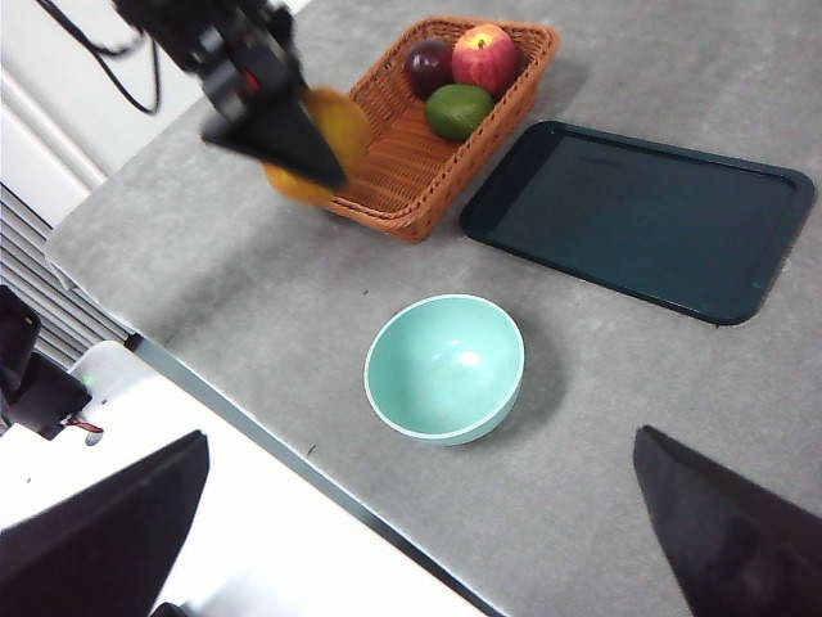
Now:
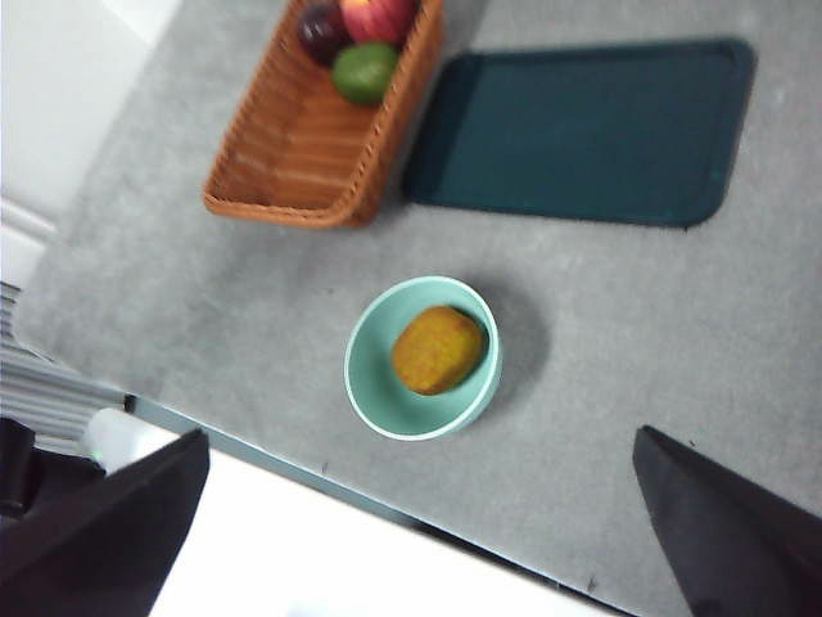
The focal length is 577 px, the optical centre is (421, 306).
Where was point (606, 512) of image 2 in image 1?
[578, 564]
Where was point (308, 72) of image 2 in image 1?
[404, 98]
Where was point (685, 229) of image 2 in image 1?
[716, 326]
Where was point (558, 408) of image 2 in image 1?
[555, 454]
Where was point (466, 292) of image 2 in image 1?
[504, 318]
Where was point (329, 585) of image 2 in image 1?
[281, 564]
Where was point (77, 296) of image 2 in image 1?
[120, 232]
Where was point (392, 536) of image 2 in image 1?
[358, 533]
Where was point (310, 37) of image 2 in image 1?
[416, 66]
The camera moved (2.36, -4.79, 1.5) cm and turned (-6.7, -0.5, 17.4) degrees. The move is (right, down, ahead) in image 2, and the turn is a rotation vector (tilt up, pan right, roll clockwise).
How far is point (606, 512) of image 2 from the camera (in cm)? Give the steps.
Match in image 1: (578, 564)
Lens distortion: small
Without the rotation = (578, 564) rotated by (6.7, 0.5, -17.4) degrees = (635, 432)
Disparity in y = 432 − 512 = -80 px
Pixels from centre = 432 − 306 = 126 px
Depth = (focal length × move down − pixels from centre × move ahead) ÷ disparity = (577 × (-4.79) − 126 × 1.5) ÷ (-80) = (-2763.83 − 189) ÷ (-80) = -2952.83 ÷ (-80) = 36.9 cm
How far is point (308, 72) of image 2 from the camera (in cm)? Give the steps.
Match in image 1: (404, 98)
Lens distortion: small
Without the rotation = (404, 98) rotated by (6.7, 0.5, -17.4) degrees = (333, 34)
Disparity in y = 34 − 72 = -38 px
Pixels from centre = 34 − 306 = -272 px
Depth = (focal length × move down − pixels from centre × move ahead) ÷ disparity = (577 × (-4.79) − (-272) × 1.5) ÷ (-38) = (-2763.83 − (-408)) ÷ (-38) = -2355.83 ÷ (-38) = 62.0 cm
